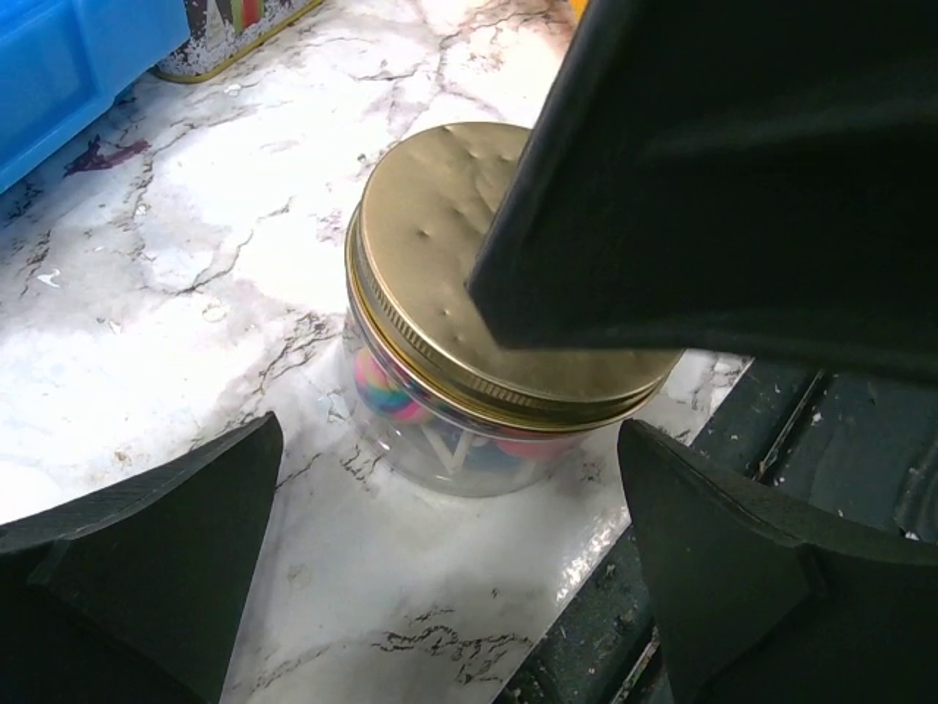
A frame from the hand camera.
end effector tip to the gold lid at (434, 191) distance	6.0 cm
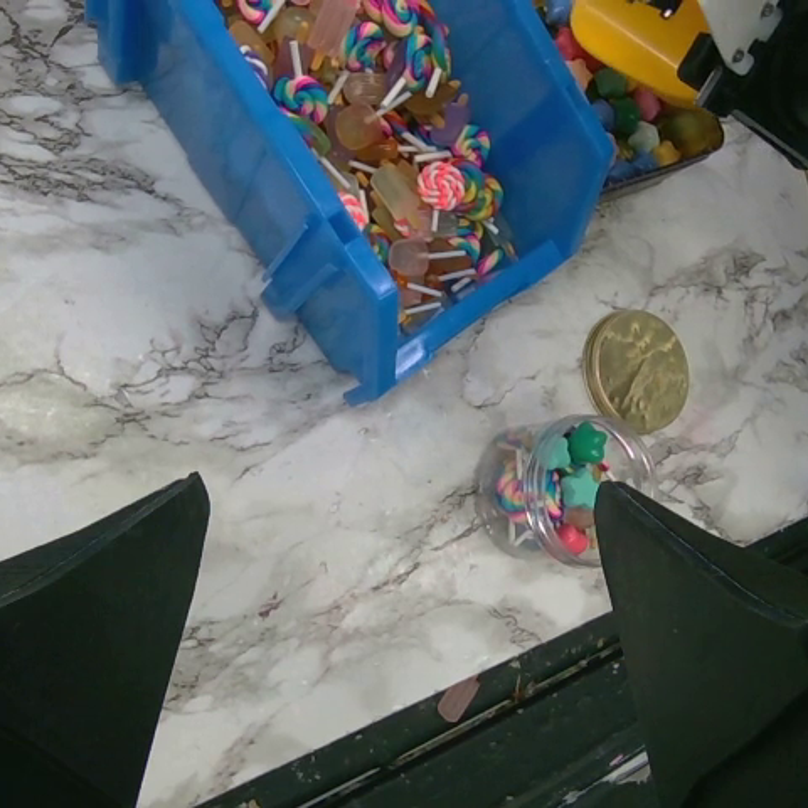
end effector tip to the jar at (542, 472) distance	21.2 cm
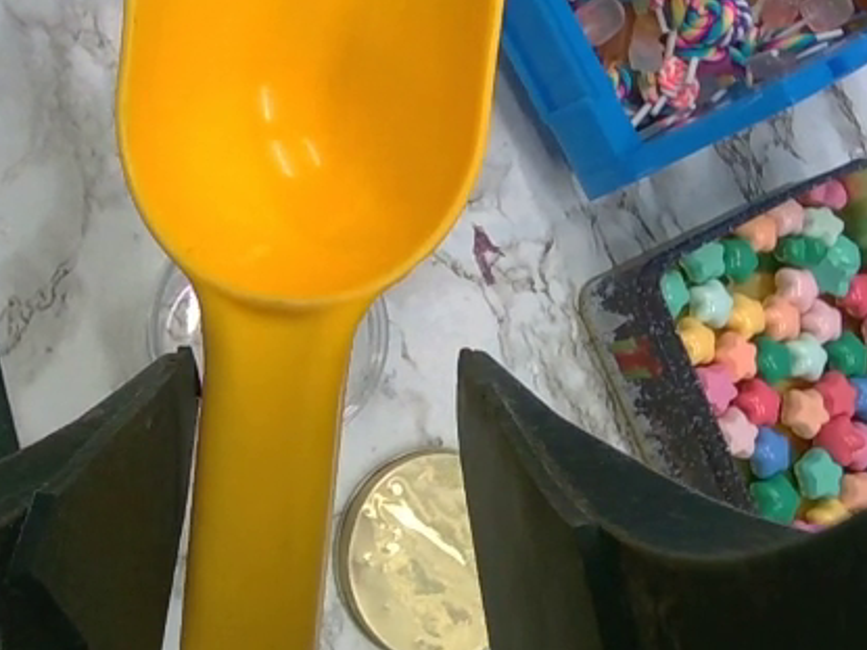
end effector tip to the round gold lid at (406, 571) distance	20.4 cm
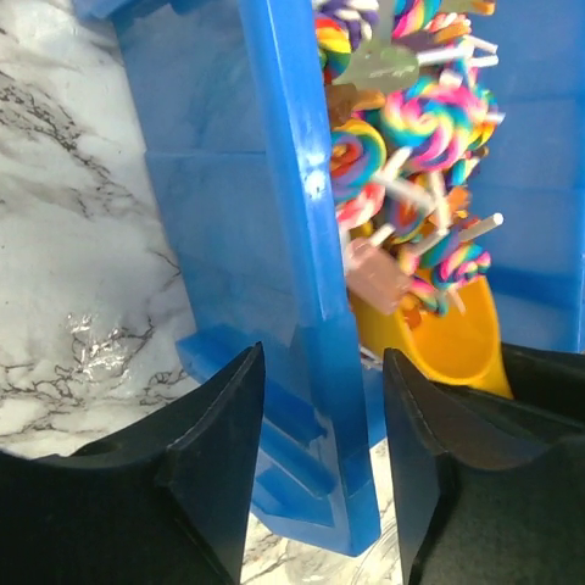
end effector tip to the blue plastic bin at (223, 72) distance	8.4 cm
